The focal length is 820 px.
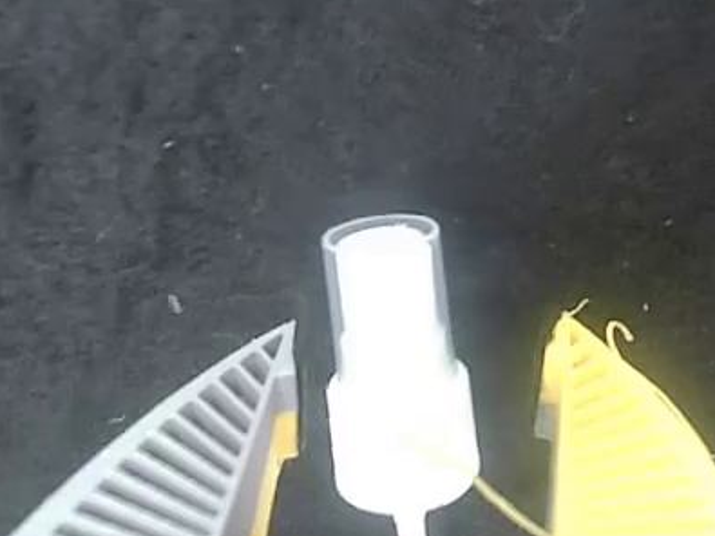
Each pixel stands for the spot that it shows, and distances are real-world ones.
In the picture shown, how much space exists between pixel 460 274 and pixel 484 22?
0.041 m

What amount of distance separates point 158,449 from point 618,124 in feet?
0.263

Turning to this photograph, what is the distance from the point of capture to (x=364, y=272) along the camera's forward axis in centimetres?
11.3

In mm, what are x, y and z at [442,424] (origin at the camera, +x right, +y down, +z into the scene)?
(12, 23, 119)

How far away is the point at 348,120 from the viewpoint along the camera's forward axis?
0.413 ft

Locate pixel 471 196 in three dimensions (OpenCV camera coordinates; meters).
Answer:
(0.018, -0.011, 0.130)

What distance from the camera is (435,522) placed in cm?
16.1

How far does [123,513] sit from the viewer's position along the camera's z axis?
91 mm

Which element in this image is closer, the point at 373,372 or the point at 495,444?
the point at 373,372

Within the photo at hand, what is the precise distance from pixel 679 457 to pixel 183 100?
87mm

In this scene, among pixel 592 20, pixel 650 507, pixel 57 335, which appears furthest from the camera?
pixel 57 335

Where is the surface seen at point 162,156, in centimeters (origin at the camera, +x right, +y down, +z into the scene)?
(-3.1, -1.8, 13.2)

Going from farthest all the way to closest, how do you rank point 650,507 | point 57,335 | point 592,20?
point 57,335 > point 592,20 > point 650,507

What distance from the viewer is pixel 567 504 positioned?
96 mm

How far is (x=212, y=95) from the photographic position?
12.6cm

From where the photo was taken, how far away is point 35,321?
147 millimetres

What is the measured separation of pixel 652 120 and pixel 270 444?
0.241 feet

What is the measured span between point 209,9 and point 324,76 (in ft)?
0.064

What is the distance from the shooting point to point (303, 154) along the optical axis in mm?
129

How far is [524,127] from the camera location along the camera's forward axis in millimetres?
124
